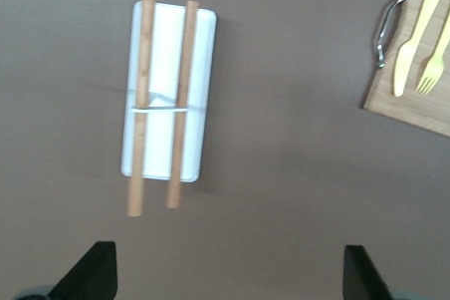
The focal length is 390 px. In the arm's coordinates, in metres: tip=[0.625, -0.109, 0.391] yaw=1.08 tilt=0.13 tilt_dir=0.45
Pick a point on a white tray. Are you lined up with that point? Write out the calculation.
White tray: pixel (159, 92)
Spot straight below the gripper: (217, 119)
Offset right in the picture ≈ -0.072 m
Offset up in the picture ≈ 0.046 m
Picture right, in the arm's axes = (cos(yaw), sin(yaw)) = (cos(1.08), sin(1.08)) = (0.471, 0.882)
Picture up, in the arm's axes = (-sin(yaw), cos(yaw)) = (-0.882, 0.471)
Move = offset right · picture right + offset up · picture up = -0.072 · (0.471, 0.882) + 0.046 · (-0.882, 0.471) = (-0.074, -0.042) m
New position = tip + move = (0.625, -0.109) + (-0.074, -0.042) = (0.551, -0.151) m
Distance to move = √((-0.074)² + (-0.042)²) = 0.085 m
Lined up (within 0.02 m)? 0.085 ≥ 0.02, so no
